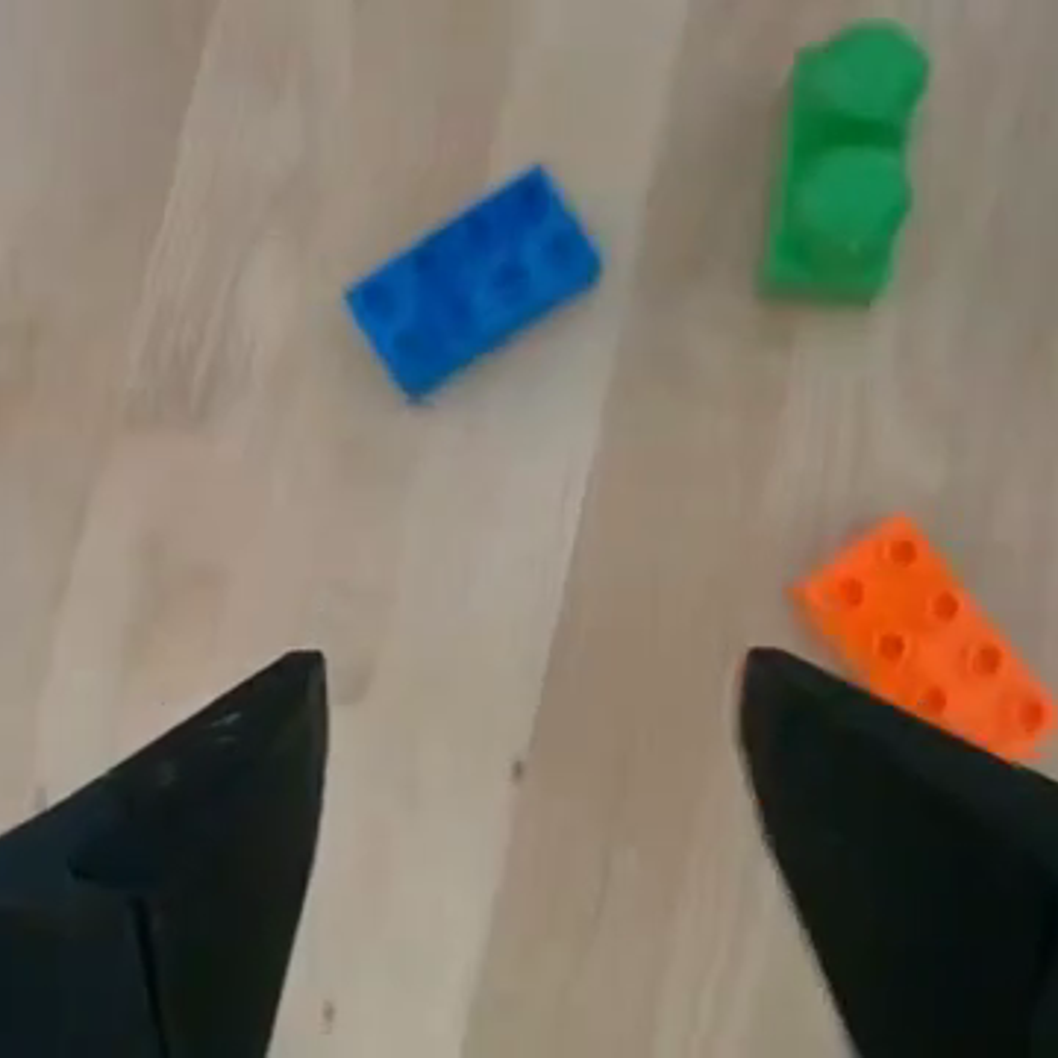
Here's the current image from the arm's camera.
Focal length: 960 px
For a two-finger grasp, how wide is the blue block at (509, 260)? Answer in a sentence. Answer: I'd estimate 3.3 cm.
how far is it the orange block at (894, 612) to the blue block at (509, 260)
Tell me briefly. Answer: roughly 12.9 cm
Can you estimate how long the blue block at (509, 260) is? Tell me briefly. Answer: close to 6.1 cm
